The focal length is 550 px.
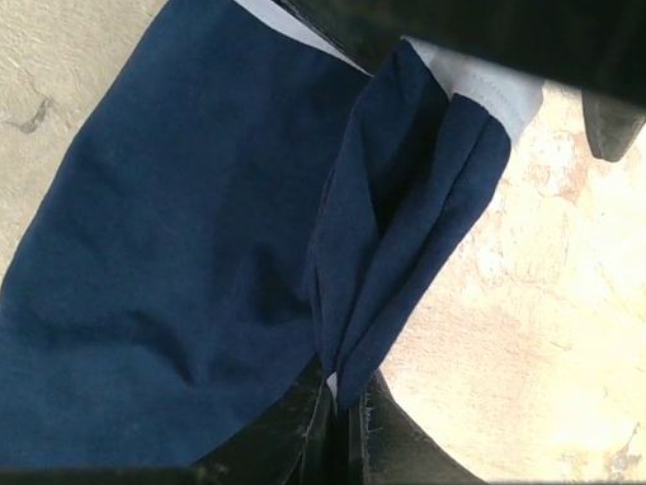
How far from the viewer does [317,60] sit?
0.169 metres

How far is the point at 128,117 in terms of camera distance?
0.547 ft

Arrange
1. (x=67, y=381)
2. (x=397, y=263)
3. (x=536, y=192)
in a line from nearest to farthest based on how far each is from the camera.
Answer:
(x=397, y=263), (x=67, y=381), (x=536, y=192)

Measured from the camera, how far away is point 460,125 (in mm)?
116

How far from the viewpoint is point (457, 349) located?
19.3cm

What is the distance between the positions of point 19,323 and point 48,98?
66 mm

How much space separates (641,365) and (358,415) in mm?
166

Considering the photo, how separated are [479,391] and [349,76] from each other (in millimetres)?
119

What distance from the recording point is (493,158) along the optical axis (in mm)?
116

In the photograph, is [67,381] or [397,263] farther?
[67,381]

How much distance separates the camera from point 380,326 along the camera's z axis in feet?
0.370

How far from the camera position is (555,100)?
0.639 feet

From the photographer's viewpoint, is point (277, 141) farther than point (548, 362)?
No

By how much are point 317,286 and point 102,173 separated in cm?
8.4

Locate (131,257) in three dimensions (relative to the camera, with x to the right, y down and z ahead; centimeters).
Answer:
(-5.6, 0.4, 16.7)

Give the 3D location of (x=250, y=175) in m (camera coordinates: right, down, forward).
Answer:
(-0.022, -0.020, 0.170)

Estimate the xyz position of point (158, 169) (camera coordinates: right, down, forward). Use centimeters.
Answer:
(-4.8, -2.1, 16.8)

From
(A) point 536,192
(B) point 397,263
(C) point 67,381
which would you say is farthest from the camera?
(A) point 536,192

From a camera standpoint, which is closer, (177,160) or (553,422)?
(177,160)

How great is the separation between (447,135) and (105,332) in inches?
4.48

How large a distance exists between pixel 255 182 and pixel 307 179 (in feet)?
0.052

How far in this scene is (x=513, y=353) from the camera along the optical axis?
197 millimetres

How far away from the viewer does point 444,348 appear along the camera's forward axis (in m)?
0.192
